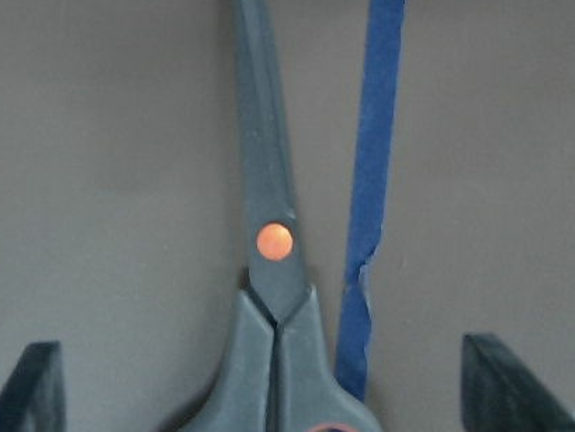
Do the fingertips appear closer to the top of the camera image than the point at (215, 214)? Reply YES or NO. NO
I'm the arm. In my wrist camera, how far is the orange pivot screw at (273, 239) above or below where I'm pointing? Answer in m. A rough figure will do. up 0.02 metres
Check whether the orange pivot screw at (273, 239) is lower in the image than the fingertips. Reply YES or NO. NO
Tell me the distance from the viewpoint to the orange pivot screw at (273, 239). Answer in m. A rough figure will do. approximately 0.18 metres
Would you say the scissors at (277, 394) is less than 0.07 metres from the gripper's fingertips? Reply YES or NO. YES
